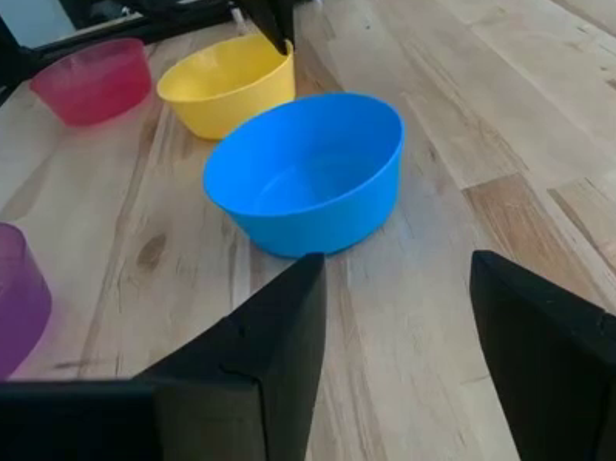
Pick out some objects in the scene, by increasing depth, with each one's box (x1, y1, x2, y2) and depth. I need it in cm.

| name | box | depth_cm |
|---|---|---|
| blue bowl | [204, 93, 404, 257] | 34.6 |
| red bowl | [31, 39, 151, 126] | 48.8 |

